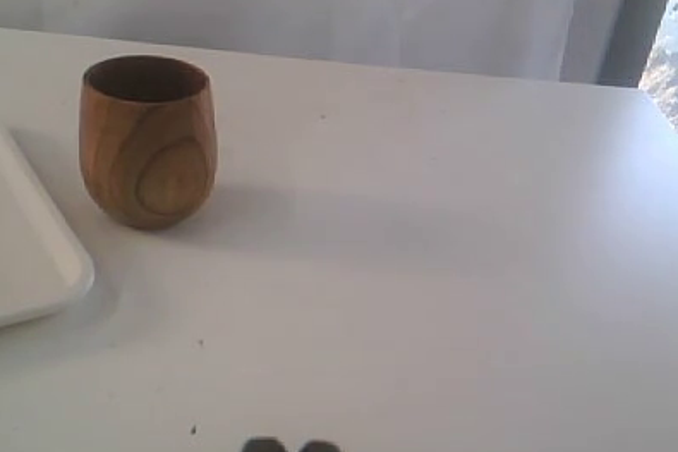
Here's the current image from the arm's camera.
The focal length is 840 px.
> Planning a pinch grasp: is the wooden cup seen at column 146, row 138 narrower than the 100 millimeters finger gap?
A: Yes
B: No
A
